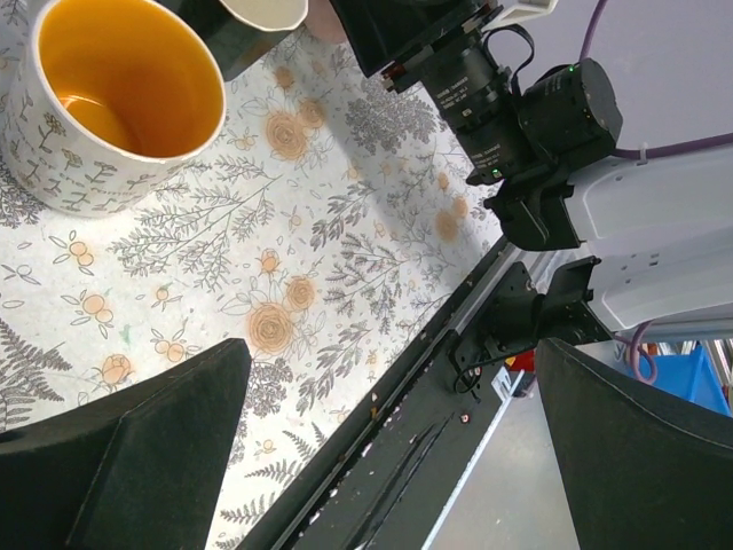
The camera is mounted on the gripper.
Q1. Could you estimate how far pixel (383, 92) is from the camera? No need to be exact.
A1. 54 cm

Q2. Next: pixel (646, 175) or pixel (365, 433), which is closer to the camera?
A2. pixel (646, 175)

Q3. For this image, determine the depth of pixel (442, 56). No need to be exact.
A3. 35 cm

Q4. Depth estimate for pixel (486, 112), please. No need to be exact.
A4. 37 cm

